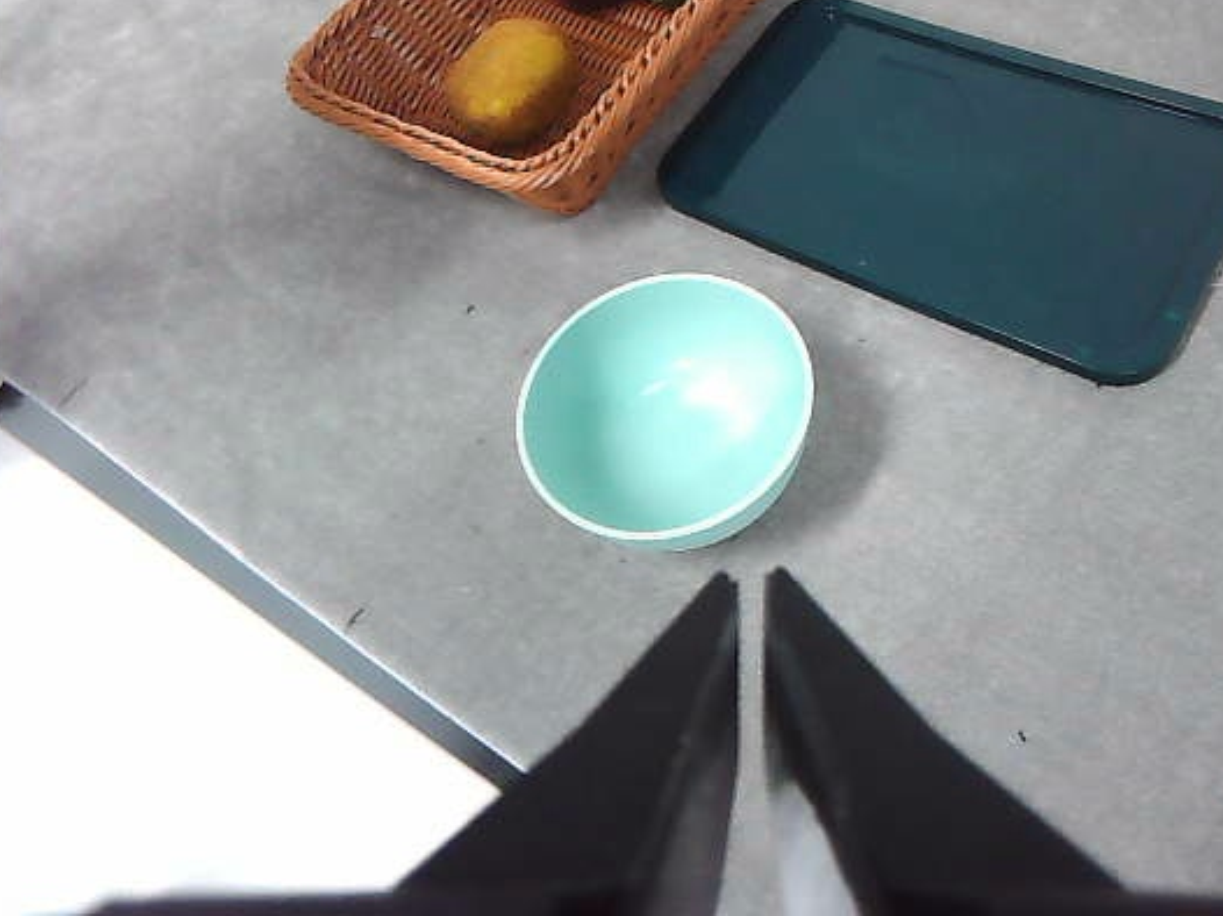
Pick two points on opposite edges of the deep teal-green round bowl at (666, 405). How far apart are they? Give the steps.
True size ≈ 11.3 cm
Edges: (631, 542), (698, 276)
Apparent size = √((698 - 631)² + (542 - 276)²) = 274 px
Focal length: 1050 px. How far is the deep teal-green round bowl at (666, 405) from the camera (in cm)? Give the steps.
Distance from the camera = focal length × true size / apparent size = 1050 × 11.3 / 274 = 43.3 cm
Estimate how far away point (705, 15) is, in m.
0.521
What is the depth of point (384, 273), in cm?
54.3
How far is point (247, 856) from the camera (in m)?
0.398
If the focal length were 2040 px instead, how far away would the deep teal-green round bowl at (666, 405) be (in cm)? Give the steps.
Distance from the camera = focal length × true size / apparent size = 2040 × 11.3 / 274 = 84.1 cm
